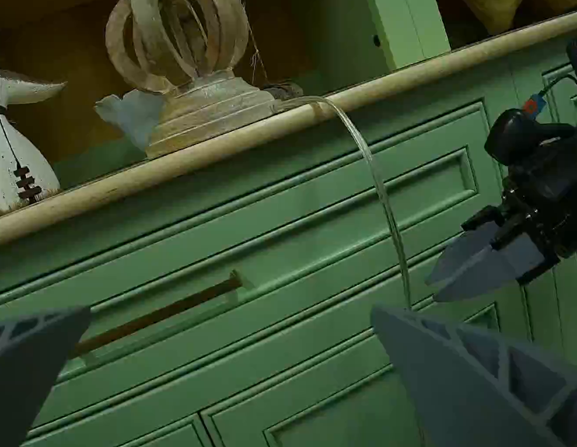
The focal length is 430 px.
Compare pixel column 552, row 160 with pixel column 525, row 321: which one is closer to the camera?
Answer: Pixel column 552, row 160.
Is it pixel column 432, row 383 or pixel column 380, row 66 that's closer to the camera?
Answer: Pixel column 432, row 383.
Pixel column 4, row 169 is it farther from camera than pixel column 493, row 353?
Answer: Yes.
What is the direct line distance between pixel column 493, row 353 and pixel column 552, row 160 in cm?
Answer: Roughly 29 cm.
